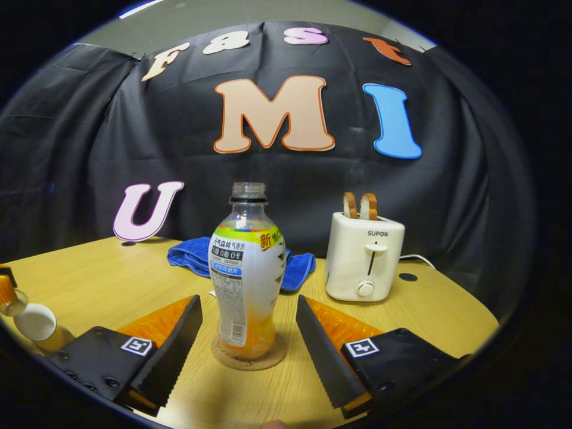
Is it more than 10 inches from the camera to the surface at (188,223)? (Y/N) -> Y.
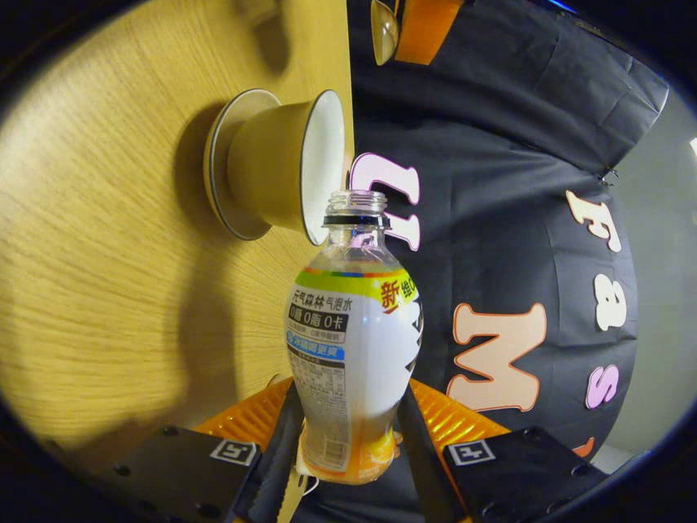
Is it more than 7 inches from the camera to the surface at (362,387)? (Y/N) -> N.
